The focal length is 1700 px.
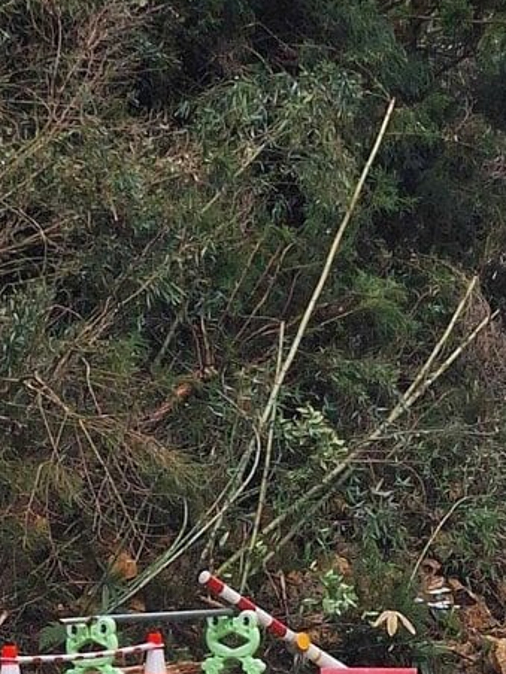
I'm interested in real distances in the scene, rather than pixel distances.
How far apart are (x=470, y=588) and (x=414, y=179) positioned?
18.6 ft

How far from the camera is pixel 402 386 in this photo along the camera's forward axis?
66.9 feet

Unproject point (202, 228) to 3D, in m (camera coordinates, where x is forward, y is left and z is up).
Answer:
(17.09, 0.50, 1.08)

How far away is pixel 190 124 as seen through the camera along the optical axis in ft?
61.8

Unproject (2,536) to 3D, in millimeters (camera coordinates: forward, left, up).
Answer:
(15308, 2233, -1779)

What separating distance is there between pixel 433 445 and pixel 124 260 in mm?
4661

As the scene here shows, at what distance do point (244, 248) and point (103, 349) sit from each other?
2.86 m

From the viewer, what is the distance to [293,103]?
61.6 ft

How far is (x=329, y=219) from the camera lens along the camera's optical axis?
62.8 ft

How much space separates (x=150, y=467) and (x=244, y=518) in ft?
4.45

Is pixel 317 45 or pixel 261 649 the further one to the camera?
pixel 317 45

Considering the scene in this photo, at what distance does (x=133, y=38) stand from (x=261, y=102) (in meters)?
1.63

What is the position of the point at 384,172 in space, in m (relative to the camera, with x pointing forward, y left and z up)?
(21.12, -1.63, 2.04)

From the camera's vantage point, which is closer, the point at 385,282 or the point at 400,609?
the point at 400,609

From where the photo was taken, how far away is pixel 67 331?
1584 cm

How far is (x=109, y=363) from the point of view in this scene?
52.7ft

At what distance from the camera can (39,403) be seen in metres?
15.1

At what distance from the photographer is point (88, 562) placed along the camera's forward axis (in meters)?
16.2

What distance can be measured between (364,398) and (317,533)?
197 cm

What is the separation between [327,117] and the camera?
19.0 meters

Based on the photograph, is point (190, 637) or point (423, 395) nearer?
point (190, 637)
